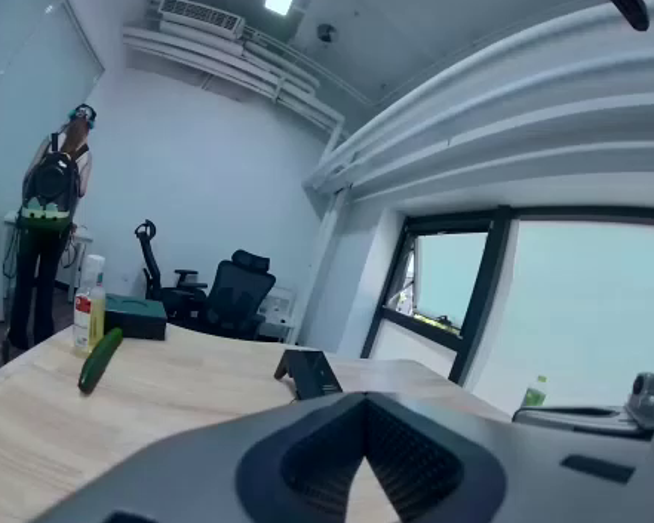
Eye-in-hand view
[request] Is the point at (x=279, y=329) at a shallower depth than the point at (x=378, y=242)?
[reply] no
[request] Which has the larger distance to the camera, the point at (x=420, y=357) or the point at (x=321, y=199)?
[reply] point at (x=321, y=199)
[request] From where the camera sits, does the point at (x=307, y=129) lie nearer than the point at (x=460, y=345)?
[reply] no
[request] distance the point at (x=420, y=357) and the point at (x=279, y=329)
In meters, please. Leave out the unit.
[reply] 1.70
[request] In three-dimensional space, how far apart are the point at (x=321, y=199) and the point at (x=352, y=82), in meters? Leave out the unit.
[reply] 1.43
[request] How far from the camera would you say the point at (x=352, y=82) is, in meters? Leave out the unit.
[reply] 2.23
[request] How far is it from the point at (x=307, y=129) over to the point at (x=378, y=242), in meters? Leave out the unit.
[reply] 1.79
